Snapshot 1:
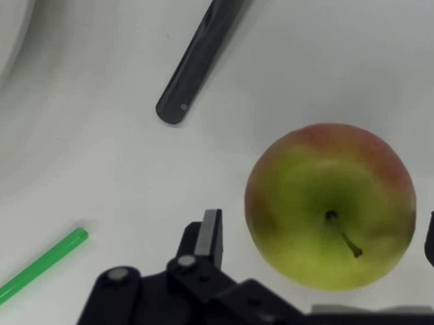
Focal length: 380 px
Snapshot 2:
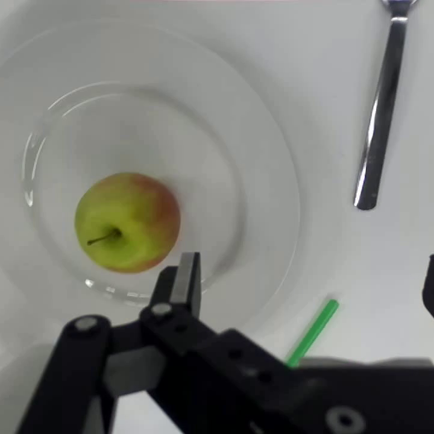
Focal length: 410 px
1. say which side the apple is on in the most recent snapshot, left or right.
left
